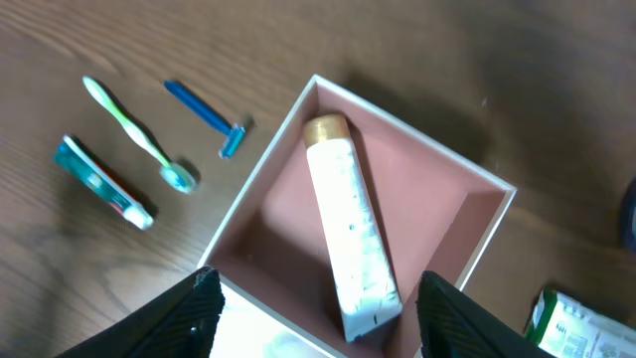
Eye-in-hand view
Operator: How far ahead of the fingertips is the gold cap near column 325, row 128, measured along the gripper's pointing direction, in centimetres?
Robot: around 23.7 centimetres
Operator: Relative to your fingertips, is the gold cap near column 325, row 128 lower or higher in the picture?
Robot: higher
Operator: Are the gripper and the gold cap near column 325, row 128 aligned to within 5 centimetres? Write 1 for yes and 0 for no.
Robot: 1
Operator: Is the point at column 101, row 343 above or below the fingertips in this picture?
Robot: below
